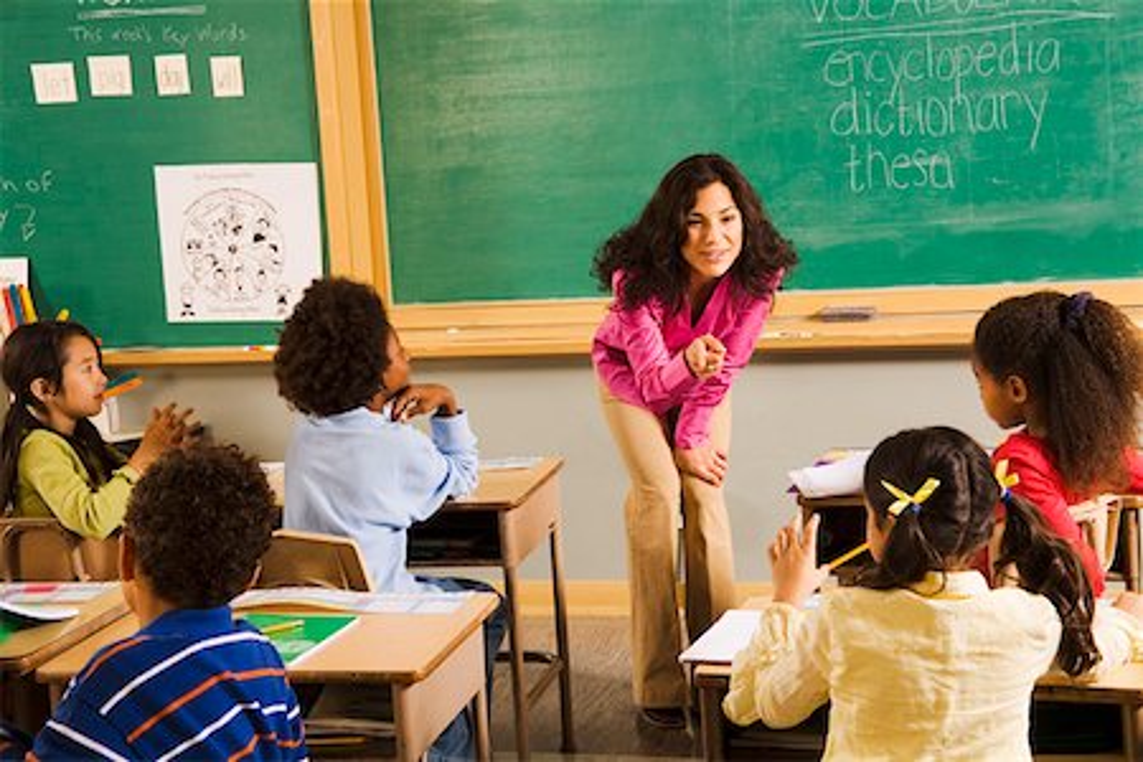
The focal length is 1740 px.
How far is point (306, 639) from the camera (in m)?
2.701
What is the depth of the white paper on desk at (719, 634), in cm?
264.5
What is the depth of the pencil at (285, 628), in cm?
271.9
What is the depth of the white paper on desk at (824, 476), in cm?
343.6
